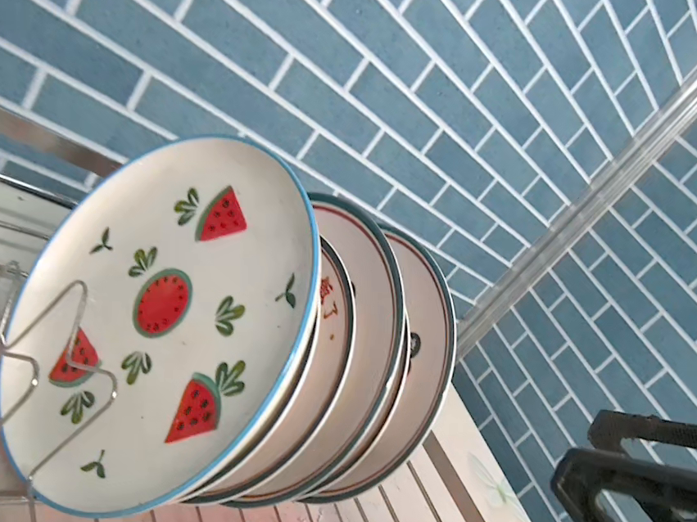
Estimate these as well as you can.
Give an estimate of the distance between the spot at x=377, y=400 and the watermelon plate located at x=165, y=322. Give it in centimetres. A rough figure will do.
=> 13 centimetres
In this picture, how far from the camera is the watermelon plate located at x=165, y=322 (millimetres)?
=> 326 millimetres
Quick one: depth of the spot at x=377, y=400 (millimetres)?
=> 313 millimetres
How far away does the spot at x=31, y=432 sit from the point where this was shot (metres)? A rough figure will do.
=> 0.33 metres
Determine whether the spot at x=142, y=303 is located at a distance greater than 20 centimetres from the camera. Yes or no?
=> yes
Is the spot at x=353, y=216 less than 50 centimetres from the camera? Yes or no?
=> yes
